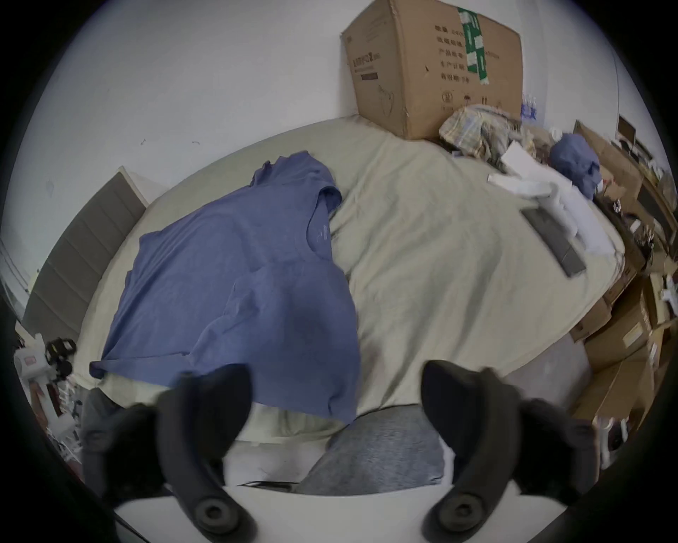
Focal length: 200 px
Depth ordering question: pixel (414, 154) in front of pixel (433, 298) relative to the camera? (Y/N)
N
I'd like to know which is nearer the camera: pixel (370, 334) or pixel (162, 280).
Pixel (370, 334)
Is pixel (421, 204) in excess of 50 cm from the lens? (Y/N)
N
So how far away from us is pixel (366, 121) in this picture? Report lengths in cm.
71.1 cm
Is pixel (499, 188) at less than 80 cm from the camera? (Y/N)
Y
